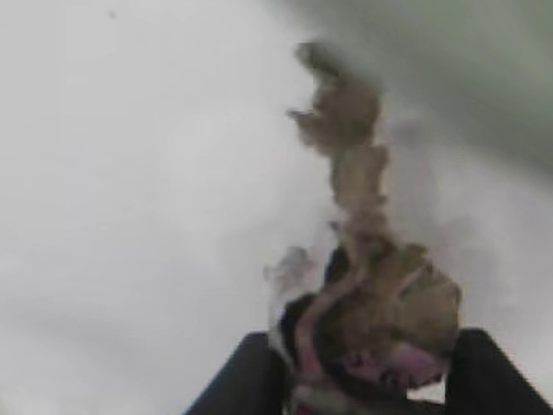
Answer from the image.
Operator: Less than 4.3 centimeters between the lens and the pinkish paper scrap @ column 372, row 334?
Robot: Nope
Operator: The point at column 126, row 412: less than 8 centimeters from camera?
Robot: Nope
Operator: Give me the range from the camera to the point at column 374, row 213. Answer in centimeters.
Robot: 11.9
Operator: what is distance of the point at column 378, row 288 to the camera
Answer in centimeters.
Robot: 10.7
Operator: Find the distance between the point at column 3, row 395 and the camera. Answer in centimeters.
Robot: 14.9
